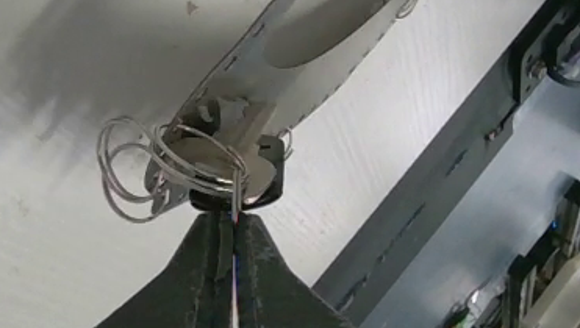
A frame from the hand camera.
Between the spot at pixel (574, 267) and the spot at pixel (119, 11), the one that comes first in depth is the spot at pixel (119, 11).
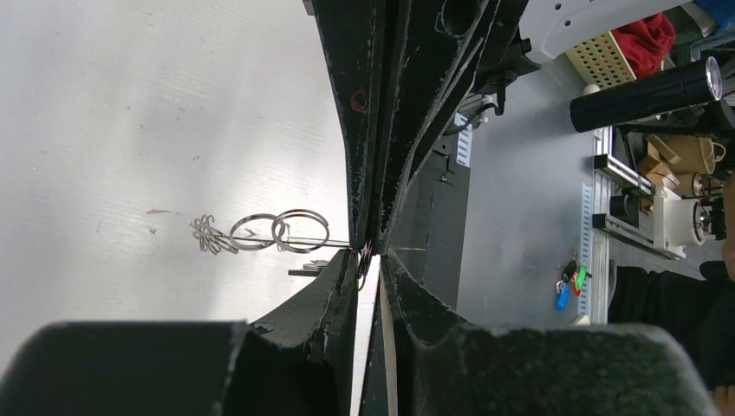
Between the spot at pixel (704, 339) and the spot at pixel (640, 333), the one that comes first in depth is the spot at pixel (640, 333).
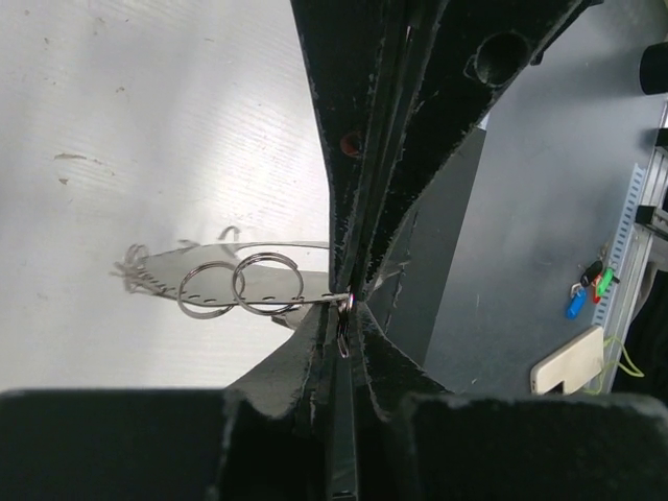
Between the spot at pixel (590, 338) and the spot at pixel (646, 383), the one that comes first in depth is the spot at pixel (590, 338).
